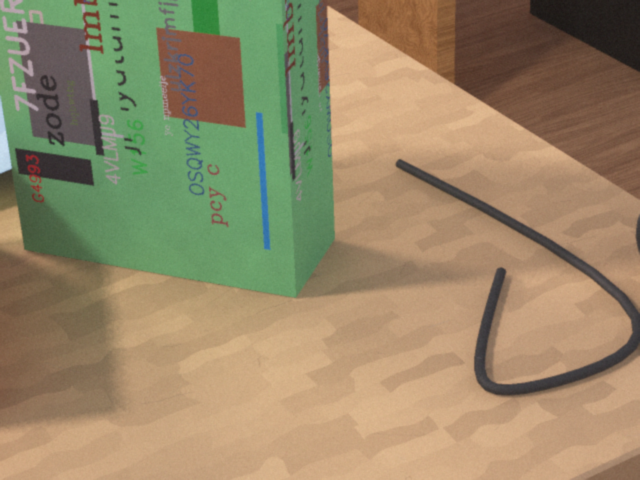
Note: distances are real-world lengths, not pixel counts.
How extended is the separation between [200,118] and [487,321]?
17.4 centimetres

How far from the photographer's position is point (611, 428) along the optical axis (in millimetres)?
721

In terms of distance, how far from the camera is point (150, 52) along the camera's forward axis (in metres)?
0.77

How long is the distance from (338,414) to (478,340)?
0.09m

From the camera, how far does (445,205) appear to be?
2.934 ft

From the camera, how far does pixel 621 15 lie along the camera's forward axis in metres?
2.92

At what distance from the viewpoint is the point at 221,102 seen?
772mm

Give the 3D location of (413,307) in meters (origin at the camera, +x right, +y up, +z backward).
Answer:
(0.048, -0.035, -0.809)

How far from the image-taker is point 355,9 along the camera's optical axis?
3221 mm

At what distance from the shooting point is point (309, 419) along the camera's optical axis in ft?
2.41

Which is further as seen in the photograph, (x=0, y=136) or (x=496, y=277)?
(x=0, y=136)

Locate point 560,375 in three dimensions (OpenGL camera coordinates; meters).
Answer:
(0.114, -0.064, -0.747)

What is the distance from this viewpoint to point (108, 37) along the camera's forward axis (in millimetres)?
775

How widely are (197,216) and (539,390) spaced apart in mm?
198

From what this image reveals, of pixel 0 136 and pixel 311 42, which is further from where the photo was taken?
pixel 0 136

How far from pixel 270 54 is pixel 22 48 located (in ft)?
0.45

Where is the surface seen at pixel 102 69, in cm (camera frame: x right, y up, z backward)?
(-10.8, 8.5, -78.6)

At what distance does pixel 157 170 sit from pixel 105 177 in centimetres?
3.2

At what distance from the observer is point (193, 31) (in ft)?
2.48

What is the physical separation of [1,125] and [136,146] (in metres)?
0.21
